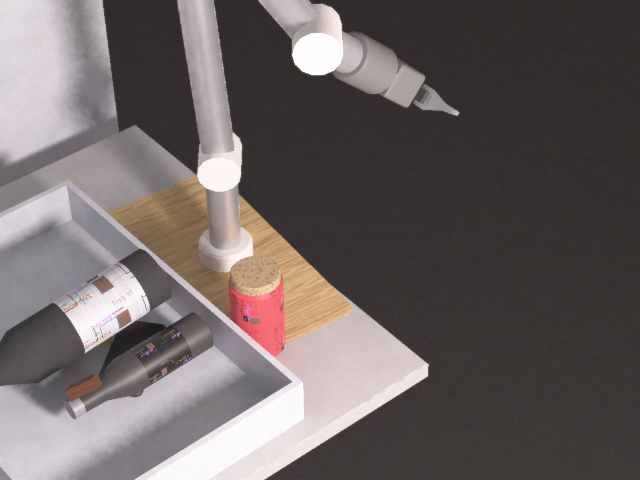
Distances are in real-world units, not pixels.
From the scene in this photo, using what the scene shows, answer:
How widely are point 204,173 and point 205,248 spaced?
165 mm

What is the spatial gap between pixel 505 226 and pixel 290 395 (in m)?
1.832

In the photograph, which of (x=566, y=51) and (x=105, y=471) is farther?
(x=566, y=51)

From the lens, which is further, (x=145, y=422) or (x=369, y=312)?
(x=369, y=312)

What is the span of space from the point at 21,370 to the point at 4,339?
0.053m

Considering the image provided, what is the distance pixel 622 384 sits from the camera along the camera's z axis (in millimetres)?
3337

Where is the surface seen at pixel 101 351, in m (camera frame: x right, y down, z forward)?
(-0.328, 0.167, 2.180)

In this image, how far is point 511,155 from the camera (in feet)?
13.083

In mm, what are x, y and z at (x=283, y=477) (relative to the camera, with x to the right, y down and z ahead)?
(-79, 513, 3142)

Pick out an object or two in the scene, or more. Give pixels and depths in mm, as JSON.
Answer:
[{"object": "block", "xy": [83, 387], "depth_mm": 2015}, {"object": "bottle", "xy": [147, 363], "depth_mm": 2074}]

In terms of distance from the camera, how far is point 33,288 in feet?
7.501

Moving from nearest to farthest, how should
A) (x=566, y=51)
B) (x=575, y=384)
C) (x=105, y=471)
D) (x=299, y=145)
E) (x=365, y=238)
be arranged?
(x=105, y=471)
(x=575, y=384)
(x=365, y=238)
(x=299, y=145)
(x=566, y=51)

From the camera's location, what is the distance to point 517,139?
404.2cm

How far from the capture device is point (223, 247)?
2.298 meters

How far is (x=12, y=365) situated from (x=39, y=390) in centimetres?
8.1

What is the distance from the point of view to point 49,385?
212.8 centimetres

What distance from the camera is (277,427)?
204.4cm

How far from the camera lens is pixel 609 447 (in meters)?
3.195
